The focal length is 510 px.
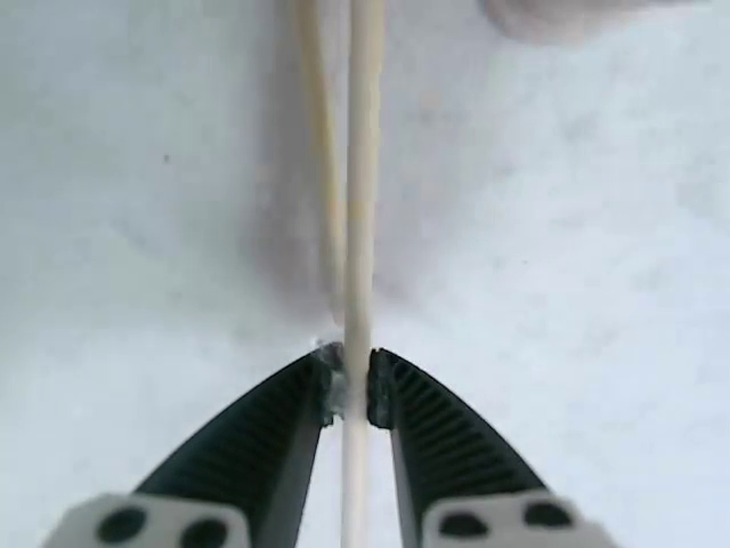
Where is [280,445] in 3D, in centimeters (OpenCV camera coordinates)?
(-1.8, 3.2, 9.7)

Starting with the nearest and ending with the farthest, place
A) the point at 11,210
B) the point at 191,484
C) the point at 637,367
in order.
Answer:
the point at 191,484, the point at 11,210, the point at 637,367

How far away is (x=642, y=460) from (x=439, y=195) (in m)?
0.13

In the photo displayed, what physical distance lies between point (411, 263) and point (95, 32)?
95 millimetres

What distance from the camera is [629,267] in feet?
0.54

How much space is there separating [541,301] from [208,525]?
0.393ft

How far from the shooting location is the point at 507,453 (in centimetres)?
9.4

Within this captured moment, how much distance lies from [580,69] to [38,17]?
133 millimetres

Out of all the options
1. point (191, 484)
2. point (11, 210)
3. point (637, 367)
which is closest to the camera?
point (191, 484)

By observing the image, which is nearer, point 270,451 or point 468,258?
point 270,451

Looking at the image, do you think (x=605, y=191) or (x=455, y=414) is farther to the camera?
(x=605, y=191)

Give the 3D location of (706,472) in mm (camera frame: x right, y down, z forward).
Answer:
(130, 78, 203)

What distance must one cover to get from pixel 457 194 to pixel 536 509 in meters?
0.09

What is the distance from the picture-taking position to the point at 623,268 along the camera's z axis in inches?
6.48

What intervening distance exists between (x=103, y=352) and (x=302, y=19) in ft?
0.33

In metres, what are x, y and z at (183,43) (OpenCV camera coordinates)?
(-0.045, -0.054, 0.121)

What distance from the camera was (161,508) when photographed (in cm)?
7.5

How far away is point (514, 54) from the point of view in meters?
0.14

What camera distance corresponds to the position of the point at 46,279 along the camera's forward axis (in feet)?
0.43

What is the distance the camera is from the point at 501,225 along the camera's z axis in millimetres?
151

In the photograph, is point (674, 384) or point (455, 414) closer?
point (455, 414)

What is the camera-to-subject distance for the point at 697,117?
15.3 centimetres

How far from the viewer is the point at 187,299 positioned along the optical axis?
0.462ft
